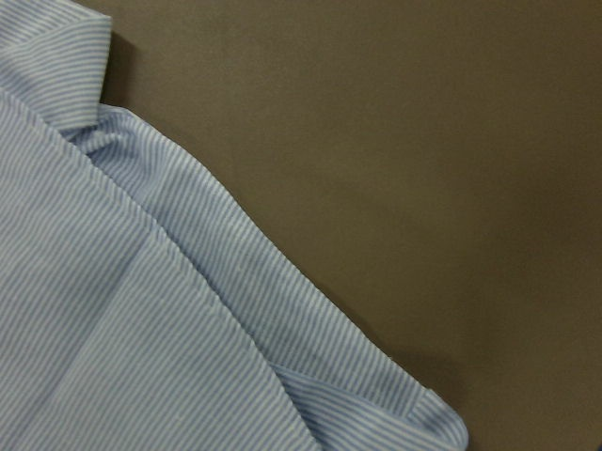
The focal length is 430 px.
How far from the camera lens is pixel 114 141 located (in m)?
0.185

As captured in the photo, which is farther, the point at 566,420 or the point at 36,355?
the point at 36,355

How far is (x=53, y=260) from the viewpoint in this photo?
18.0cm

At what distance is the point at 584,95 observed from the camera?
16.3 centimetres

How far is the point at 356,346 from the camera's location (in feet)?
0.531

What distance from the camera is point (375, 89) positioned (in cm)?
17.5

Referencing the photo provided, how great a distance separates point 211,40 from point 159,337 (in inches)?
4.90

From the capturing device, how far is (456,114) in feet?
0.556

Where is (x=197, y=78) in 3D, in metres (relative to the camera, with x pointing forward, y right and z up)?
(0.185, -0.045, 0.062)

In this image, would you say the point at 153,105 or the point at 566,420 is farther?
the point at 153,105

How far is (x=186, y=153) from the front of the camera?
0.179 meters

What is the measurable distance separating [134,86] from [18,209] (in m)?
0.072

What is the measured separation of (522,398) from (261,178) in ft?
0.425

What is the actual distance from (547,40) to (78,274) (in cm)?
20.9

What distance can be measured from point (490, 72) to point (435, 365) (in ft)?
0.377

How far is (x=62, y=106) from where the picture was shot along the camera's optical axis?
186mm

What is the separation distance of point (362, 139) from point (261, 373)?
98 millimetres

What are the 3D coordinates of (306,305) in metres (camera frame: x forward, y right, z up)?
(0.166, 0.002, -0.031)

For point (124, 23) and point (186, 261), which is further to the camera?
point (124, 23)

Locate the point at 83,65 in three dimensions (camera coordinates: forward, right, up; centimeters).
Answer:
(18.4, -9.3, 6.8)

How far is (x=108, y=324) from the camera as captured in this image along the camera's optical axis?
17.5 cm
